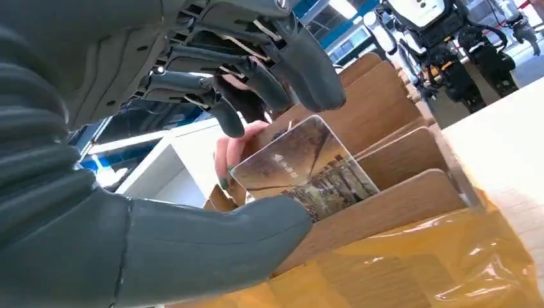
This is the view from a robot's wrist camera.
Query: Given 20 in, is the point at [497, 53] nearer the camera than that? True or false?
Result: false
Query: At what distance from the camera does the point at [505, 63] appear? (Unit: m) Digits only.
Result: 1.069
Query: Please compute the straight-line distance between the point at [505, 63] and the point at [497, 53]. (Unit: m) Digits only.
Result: 0.049
